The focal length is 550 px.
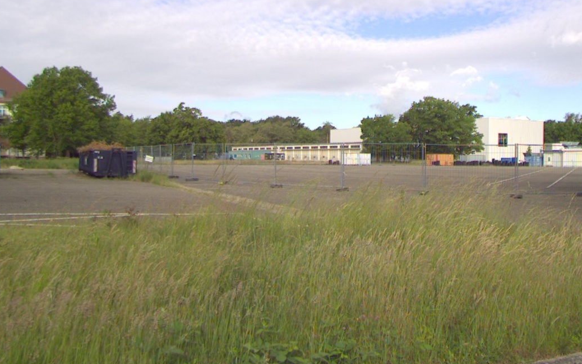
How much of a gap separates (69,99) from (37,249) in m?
75.9

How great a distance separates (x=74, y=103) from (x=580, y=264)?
76.4m

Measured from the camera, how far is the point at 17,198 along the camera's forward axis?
15291mm

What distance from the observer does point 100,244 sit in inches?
239

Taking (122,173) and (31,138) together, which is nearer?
(122,173)

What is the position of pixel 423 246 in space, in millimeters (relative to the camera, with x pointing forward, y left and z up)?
(5458, -1308, -606)

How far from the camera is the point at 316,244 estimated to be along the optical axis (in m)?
5.66

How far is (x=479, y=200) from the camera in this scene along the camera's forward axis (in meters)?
7.86

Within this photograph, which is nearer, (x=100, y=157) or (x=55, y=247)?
(x=55, y=247)

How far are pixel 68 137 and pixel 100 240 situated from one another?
73386 mm

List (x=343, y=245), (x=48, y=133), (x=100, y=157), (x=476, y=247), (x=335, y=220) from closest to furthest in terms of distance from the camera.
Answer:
(x=476, y=247) → (x=343, y=245) → (x=335, y=220) → (x=100, y=157) → (x=48, y=133)

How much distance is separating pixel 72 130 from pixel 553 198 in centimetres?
6792

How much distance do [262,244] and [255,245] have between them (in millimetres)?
354

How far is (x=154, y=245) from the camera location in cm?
629

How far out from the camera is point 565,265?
235 inches

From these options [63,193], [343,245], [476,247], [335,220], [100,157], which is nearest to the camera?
[476,247]

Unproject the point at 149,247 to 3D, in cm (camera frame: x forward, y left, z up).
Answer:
(685, 173, -76)

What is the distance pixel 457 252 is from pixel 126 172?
2786 cm

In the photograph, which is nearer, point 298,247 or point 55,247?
point 55,247

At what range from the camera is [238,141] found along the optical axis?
89.4ft

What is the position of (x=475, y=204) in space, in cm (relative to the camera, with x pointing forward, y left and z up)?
(736, -247, -29)

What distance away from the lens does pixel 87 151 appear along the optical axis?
32430mm

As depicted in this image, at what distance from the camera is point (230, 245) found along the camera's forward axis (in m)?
6.50
